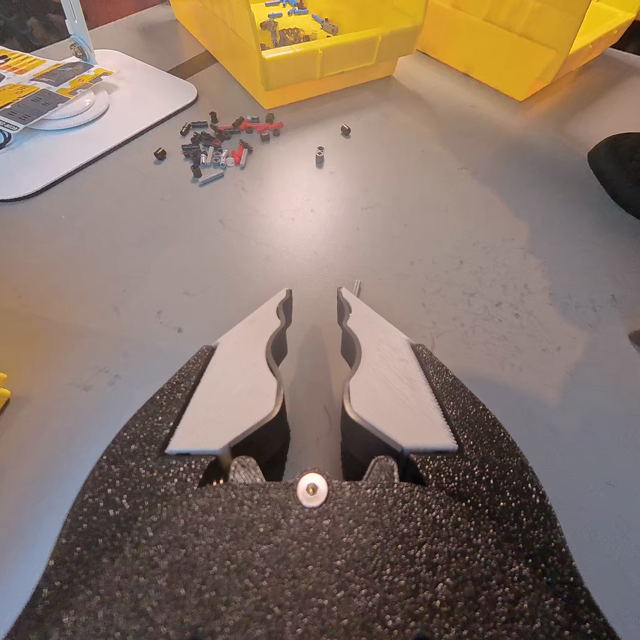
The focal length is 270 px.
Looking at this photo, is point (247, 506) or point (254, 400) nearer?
point (247, 506)

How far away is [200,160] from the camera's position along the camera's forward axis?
248 millimetres

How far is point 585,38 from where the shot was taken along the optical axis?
0.31 meters

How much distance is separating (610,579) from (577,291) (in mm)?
180

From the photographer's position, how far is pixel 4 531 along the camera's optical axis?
0.13m

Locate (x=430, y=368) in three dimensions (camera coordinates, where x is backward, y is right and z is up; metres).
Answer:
(-0.086, 0.035, -0.015)

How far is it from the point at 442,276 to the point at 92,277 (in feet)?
0.85

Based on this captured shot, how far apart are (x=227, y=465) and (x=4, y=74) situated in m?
0.50

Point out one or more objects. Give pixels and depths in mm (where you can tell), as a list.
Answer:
- grey table (450, 242): 227 mm
- white base plate (107, 116): 267 mm
- printed sheet (34, 90): 263 mm
- small grey pin (356, 287)

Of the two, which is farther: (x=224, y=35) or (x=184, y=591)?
(x=224, y=35)

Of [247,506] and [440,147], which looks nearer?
[247,506]

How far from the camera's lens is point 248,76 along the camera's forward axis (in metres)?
0.28

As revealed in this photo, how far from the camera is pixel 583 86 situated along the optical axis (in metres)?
0.36

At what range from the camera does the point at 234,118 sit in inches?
11.27

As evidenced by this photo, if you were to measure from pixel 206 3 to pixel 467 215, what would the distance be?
341 mm

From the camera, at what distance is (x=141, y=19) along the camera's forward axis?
1.229 feet

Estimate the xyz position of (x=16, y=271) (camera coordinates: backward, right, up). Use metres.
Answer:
(-0.189, -0.213, 0.034)

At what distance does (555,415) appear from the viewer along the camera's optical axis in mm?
167
